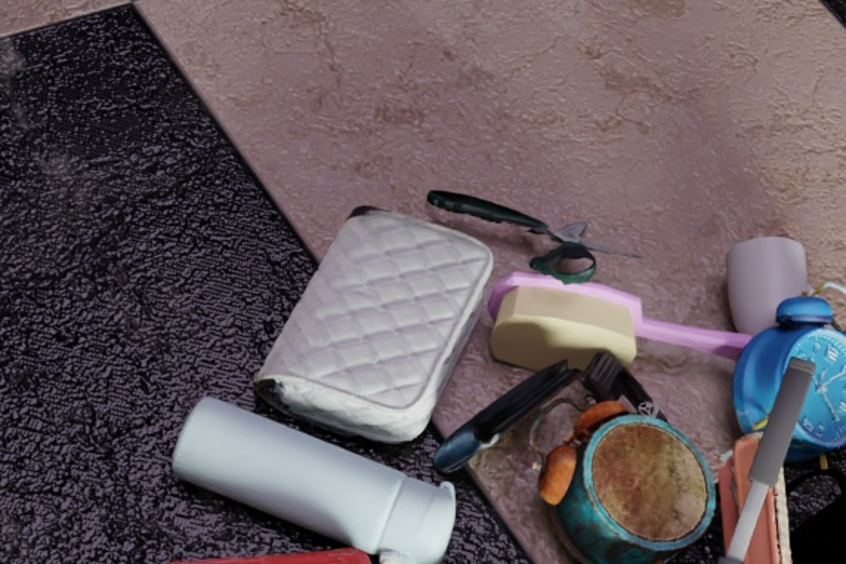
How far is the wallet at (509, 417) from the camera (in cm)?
106.1
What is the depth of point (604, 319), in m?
1.108
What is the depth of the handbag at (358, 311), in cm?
108.6
